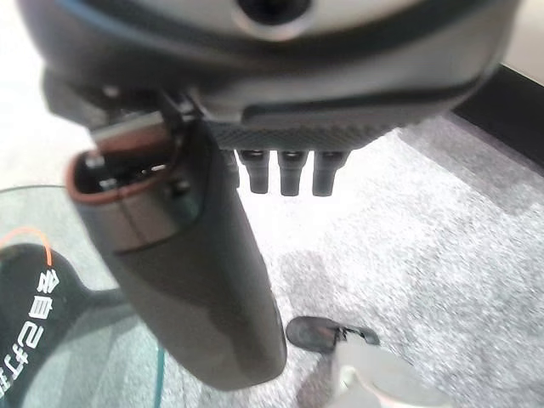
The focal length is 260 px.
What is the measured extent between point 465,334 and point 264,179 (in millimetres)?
603

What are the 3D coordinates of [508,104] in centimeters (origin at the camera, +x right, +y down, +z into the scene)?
(53.0, -24.3, 57.2)

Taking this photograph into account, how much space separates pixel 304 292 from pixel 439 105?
0.56 meters

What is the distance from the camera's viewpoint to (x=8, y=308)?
1.022 ft

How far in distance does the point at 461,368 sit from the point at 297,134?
2.109ft

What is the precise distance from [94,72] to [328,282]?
581 millimetres

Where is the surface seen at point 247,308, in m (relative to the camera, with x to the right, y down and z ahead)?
(-0.008, 0.030, 0.081)

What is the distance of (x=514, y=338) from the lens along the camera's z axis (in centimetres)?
50.4

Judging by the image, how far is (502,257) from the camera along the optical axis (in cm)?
56.0

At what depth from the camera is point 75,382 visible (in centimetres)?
58.8

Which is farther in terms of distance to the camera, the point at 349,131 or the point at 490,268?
the point at 490,268

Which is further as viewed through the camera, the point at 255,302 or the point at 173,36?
the point at 255,302

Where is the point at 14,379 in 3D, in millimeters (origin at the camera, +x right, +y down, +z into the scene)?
(-288, 186, 277)

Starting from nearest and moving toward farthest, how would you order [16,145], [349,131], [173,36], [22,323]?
[173,36] → [349,131] → [22,323] → [16,145]

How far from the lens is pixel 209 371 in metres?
0.09

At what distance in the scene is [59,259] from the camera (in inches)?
13.40

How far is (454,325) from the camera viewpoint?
526 mm

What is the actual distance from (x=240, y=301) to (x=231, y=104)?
55 mm

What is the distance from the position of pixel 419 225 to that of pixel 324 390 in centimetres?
41.1

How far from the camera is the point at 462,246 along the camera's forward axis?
57.5cm

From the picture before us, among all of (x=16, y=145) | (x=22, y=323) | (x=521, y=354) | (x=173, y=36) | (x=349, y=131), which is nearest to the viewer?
(x=173, y=36)

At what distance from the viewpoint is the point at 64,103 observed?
0.05 meters

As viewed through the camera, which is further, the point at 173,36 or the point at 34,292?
the point at 34,292
